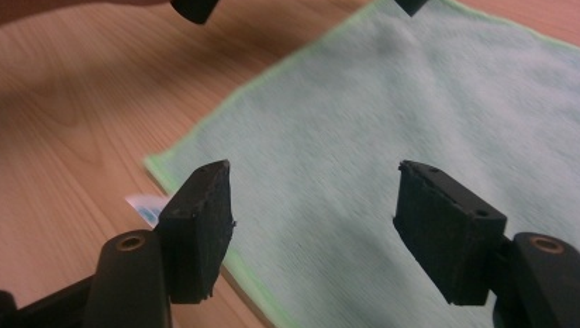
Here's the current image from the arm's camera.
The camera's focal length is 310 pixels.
How far is the cloth seen at [385, 102] from me, looking through this camera (millimeters)? Reply in plain English.
Answer: About 182 mm from the camera.
Out of the spot at pixel [352, 55] and the spot at pixel [17, 28], which is closer in? Reply in plain English.
Answer: The spot at pixel [352, 55] is closer.
If I drew a straight line from the cloth seen at [385, 102] to the spot at pixel [17, 28], how long would it be (millimeters)? Reply in plain English.
Answer: The distance is about 298 mm.
